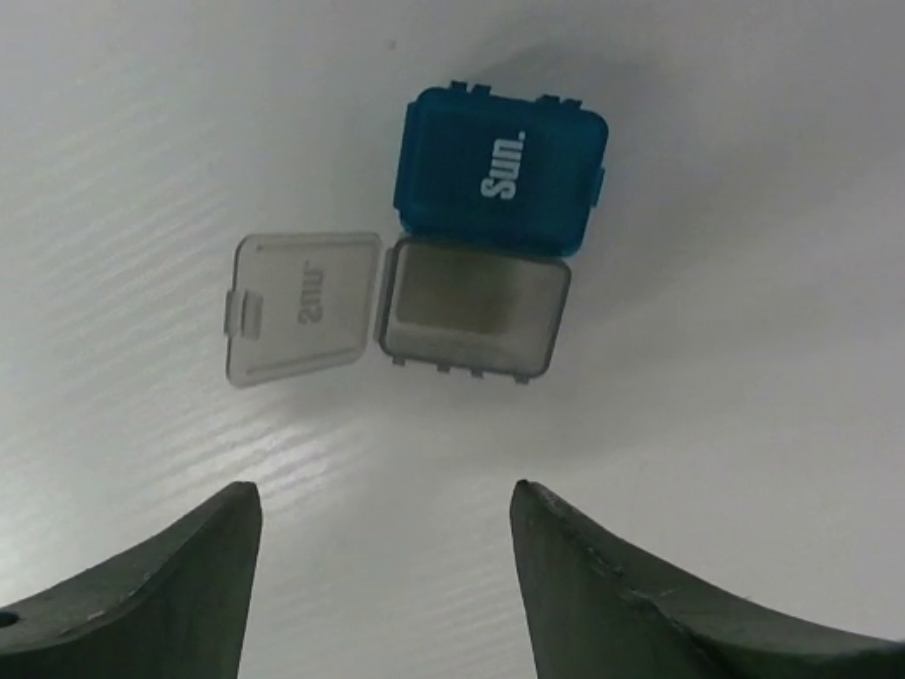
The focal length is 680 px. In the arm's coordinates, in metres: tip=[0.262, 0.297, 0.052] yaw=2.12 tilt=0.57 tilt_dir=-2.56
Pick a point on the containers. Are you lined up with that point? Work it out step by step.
Containers: at (486, 234)
Spot straight below the gripper: (387, 446)
Offset right in the image ≈ 0.022 m
Offset up in the image ≈ 0.056 m
Image right, in the arm's axes = (cos(yaw), sin(yaw)) = (cos(2.12), sin(2.12)) = (-0.522, 0.853)
Image up, in the arm's axes = (-sin(yaw), cos(yaw)) = (-0.853, -0.522)
Move = offset right · image right + offset up · image up = 0.022 · (-0.522, 0.853) + 0.056 · (-0.853, -0.522) = (-0.059, -0.010) m
New position = tip + move = (0.262, 0.297) + (-0.059, -0.010) = (0.203, 0.287) m
Distance to move = √((-0.059)² + (-0.010)²) = 0.060 m
Lined up (within 0.02 m)? 0.060 ≥ 0.02, so no
